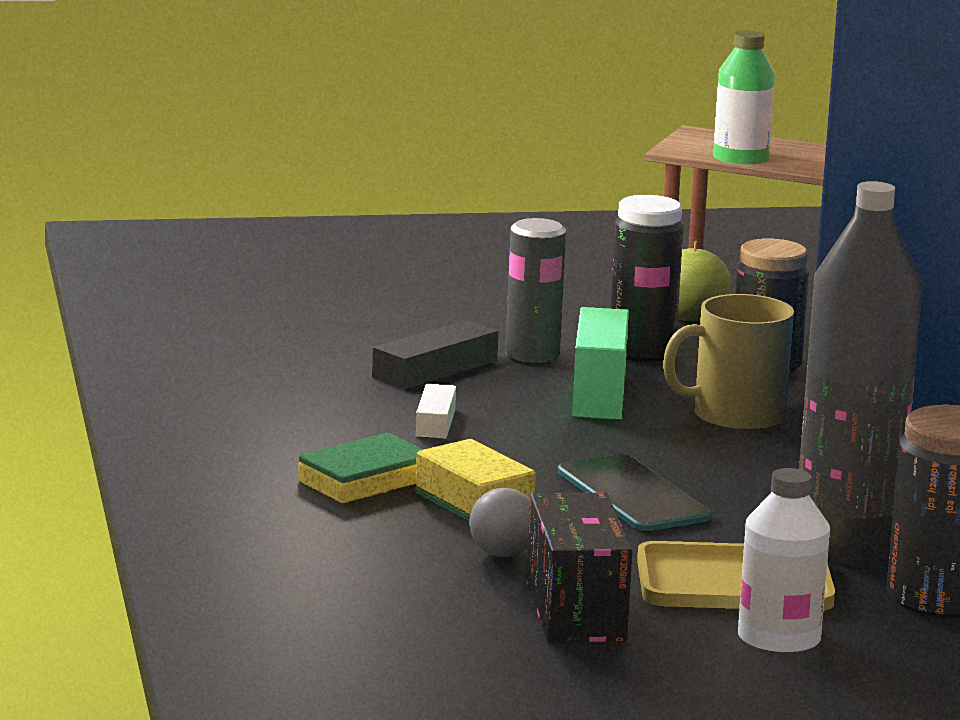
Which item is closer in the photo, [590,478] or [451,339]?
[590,478]

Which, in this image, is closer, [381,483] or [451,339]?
[381,483]

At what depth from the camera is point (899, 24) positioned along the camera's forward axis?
2623 millimetres

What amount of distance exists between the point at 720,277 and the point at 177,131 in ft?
10.115

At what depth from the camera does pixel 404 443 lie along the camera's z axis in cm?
274.8

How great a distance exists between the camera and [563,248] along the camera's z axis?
3.005m

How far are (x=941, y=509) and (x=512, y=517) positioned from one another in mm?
346

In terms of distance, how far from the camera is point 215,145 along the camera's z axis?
19.712 ft

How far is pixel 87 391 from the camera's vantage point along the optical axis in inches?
114.69

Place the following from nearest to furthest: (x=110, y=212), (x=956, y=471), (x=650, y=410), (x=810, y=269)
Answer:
1. (x=956, y=471)
2. (x=650, y=410)
3. (x=810, y=269)
4. (x=110, y=212)

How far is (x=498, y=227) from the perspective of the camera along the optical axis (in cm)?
345.4

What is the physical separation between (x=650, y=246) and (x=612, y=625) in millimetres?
662

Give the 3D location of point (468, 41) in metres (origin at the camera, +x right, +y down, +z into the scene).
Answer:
(-0.025, -0.696, 6.878)

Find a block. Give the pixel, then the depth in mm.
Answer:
(434, 354), 2970 mm

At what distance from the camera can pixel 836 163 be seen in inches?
105.13

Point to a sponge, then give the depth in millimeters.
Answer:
(360, 467), 2690 millimeters

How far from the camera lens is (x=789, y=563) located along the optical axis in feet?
7.883

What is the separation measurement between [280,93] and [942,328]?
3813 mm

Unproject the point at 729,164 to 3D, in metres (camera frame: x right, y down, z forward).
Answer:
(0.252, -0.198, 3.183)
